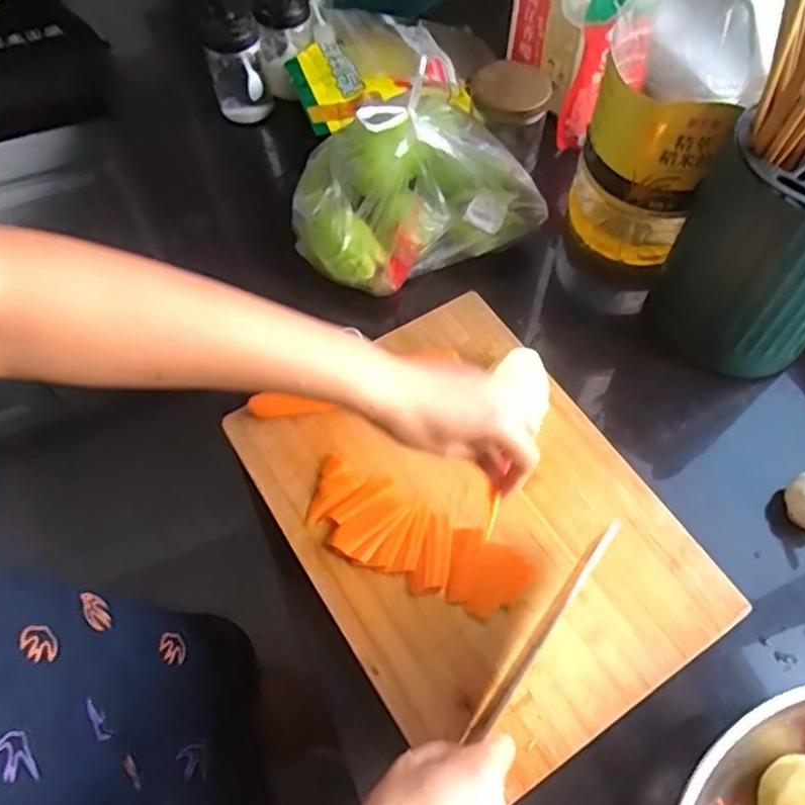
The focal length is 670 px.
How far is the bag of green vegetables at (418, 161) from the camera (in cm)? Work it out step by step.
Endpoints: (317, 270), (484, 125)
True size ≈ 21.3 cm
Apparent size = sqrt((484 - 317)^2 + (270 - 125)^2) = 221 px
Depth = focal length * true size / apparent size = 670 * 21.3 / 221 = 64.6 cm
